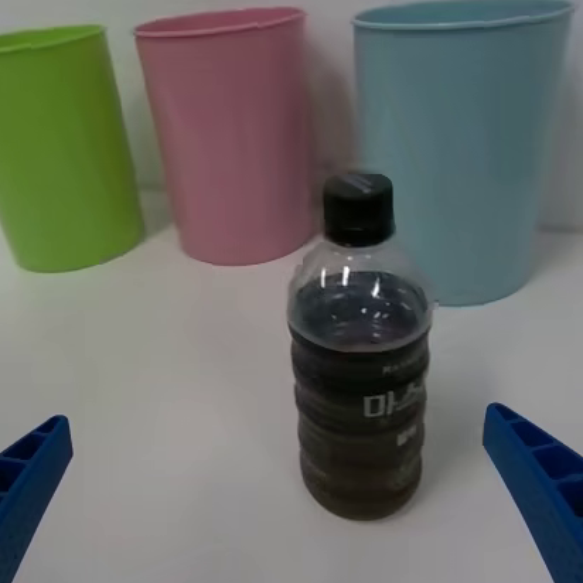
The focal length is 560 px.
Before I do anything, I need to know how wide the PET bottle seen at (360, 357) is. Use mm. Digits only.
62
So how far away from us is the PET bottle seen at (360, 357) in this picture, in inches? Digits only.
9
